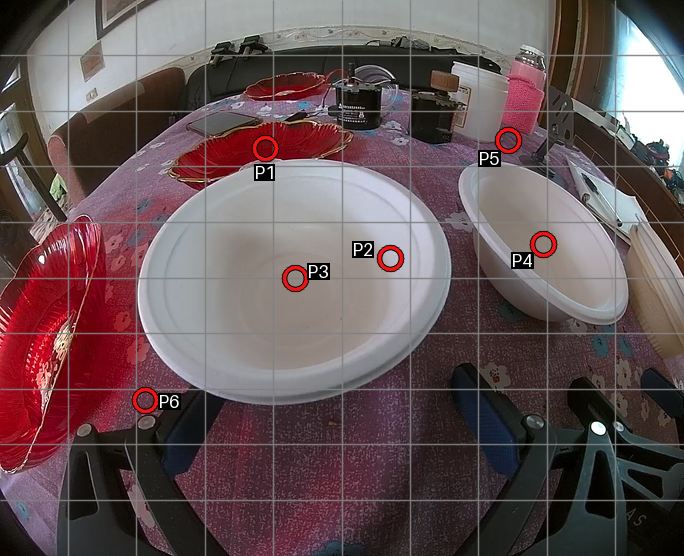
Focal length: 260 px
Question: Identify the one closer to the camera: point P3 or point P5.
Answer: point P3

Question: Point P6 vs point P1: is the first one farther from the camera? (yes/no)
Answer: no

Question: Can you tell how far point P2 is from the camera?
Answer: 123 mm

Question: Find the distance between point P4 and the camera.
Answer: 157 mm

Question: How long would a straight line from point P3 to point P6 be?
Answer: 108 mm

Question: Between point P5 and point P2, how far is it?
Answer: 370 mm

